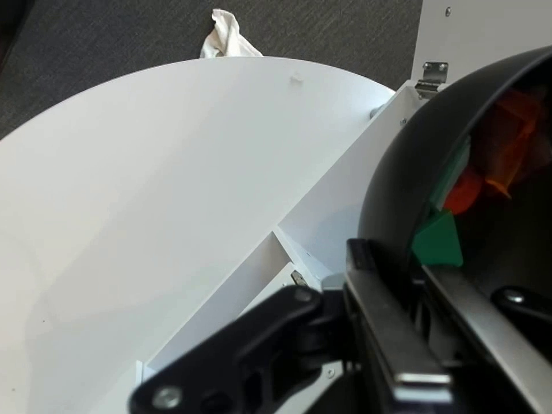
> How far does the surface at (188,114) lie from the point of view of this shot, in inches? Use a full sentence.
The camera sees the surface at (188,114) at a depth of 21.0 in.
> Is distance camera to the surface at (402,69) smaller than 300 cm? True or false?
true
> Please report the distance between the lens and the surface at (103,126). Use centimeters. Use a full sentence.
Looking through the camera, the surface at (103,126) is about 51.8 cm away.
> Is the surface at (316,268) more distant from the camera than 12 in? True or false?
true
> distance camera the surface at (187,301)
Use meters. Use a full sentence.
The camera is separated from the surface at (187,301) by 0.614 m.
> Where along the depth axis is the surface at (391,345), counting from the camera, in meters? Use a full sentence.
The surface at (391,345) lies at roughly 0.086 m from the camera.
